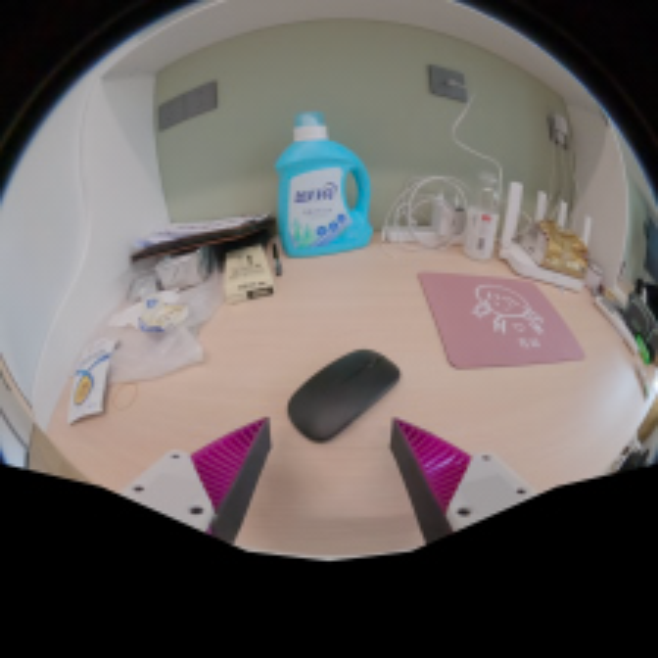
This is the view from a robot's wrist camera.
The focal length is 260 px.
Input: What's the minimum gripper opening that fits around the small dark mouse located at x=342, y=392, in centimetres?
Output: roughly 5 cm
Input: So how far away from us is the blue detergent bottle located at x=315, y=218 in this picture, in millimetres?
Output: roughly 423 mm
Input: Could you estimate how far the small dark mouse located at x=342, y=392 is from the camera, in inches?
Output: roughly 8 in
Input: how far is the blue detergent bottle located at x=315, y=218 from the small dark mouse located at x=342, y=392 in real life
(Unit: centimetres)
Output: roughly 33 cm
